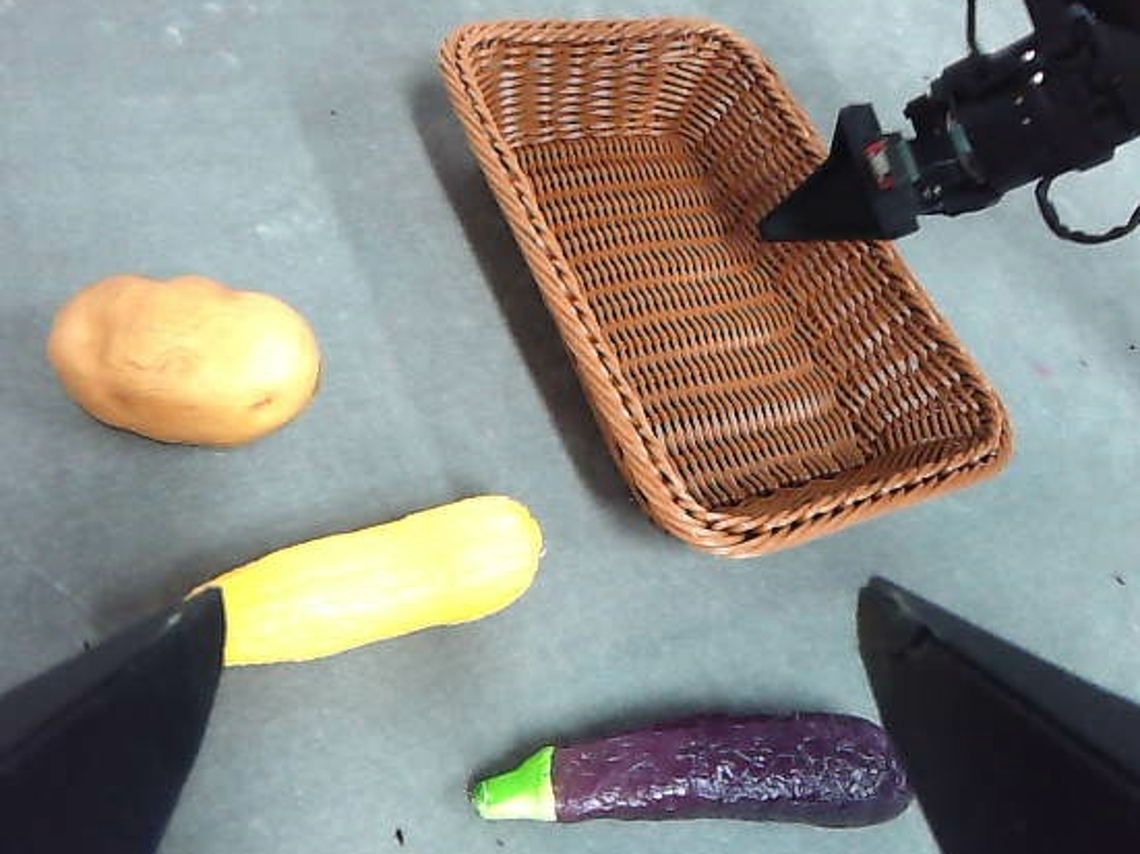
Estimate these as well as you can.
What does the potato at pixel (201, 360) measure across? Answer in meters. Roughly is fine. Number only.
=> 0.06
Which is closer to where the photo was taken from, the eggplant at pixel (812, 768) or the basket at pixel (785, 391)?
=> eggplant
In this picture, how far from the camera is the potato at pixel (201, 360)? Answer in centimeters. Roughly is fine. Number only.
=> 33
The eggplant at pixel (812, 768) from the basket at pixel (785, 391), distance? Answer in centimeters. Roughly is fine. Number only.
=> 20
